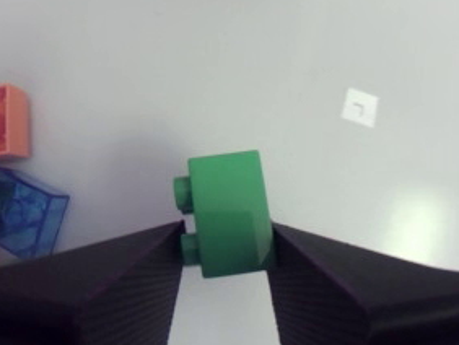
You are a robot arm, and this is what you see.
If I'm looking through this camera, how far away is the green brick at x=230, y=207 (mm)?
The camera is 98 mm from the green brick at x=230, y=207.
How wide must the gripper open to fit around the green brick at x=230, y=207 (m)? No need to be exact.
Just about 0.02 m.
